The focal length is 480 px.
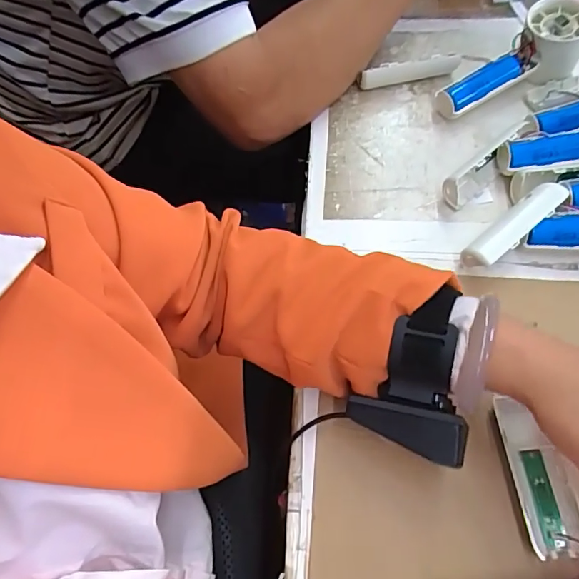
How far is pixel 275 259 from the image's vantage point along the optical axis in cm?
30.7

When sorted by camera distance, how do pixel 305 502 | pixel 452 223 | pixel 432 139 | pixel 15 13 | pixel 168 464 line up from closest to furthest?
1. pixel 168 464
2. pixel 305 502
3. pixel 452 223
4. pixel 432 139
5. pixel 15 13

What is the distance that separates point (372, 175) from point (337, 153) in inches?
1.50

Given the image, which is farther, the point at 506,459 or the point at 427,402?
the point at 506,459

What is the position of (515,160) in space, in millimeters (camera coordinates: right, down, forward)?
(188, -107, 394)

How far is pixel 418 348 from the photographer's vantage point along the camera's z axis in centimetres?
27.1

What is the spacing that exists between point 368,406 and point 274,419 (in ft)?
0.365

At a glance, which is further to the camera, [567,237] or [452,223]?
[452,223]

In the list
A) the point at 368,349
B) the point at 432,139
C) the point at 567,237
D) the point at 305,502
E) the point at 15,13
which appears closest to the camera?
the point at 368,349

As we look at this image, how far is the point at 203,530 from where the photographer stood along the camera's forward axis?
0.330 meters

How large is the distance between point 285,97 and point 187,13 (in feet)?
0.336

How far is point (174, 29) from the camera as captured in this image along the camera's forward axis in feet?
1.233

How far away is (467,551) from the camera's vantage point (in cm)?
28.8

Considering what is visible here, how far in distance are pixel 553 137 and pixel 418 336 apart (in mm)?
252

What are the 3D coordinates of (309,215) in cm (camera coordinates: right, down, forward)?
(1.8, -6.4, 41.3)

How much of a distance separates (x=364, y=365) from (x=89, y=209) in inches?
6.86

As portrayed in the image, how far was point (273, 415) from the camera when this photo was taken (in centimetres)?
38.2

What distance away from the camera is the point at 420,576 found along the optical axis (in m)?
0.285

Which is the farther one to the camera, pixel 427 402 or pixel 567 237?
pixel 567 237

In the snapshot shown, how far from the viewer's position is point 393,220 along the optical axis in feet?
1.329

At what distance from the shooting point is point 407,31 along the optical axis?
1.674ft

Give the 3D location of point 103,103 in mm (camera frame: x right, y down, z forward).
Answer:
(-238, -238, 612)

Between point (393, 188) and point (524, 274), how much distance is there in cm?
12.9
